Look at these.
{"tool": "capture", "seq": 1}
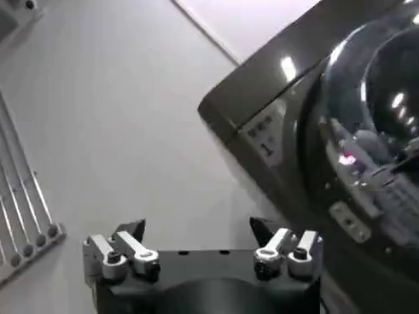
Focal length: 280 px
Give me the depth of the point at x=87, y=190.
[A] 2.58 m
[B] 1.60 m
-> [B] 1.60 m
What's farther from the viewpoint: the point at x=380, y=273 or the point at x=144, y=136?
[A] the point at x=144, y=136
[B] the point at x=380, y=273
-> [A] the point at x=144, y=136
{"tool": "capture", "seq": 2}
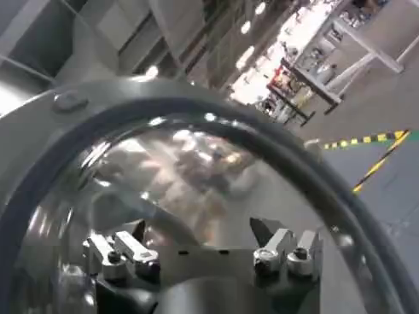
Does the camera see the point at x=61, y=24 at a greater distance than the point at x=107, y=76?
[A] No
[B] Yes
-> [A] No
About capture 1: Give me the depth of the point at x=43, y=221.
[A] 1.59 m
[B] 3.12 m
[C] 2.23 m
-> [A] 1.59 m
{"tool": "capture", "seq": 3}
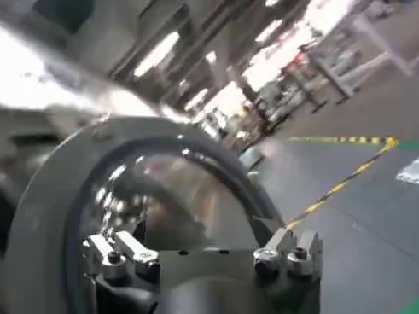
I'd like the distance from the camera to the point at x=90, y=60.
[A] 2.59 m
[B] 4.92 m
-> [B] 4.92 m
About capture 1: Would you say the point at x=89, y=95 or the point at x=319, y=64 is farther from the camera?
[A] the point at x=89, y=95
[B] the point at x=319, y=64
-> [A] the point at x=89, y=95
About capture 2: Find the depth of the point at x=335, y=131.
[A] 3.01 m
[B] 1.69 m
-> [A] 3.01 m
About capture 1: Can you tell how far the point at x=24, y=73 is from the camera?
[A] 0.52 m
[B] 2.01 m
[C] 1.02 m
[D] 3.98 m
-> [B] 2.01 m
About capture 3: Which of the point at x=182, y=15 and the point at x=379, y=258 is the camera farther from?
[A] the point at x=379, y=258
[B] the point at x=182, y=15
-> [B] the point at x=182, y=15
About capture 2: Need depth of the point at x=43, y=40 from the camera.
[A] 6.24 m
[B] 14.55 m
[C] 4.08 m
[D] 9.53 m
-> [C] 4.08 m
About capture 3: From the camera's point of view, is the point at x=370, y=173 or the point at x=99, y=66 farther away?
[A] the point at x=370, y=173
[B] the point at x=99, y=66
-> [B] the point at x=99, y=66
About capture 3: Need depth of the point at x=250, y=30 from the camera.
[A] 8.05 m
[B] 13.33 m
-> [A] 8.05 m
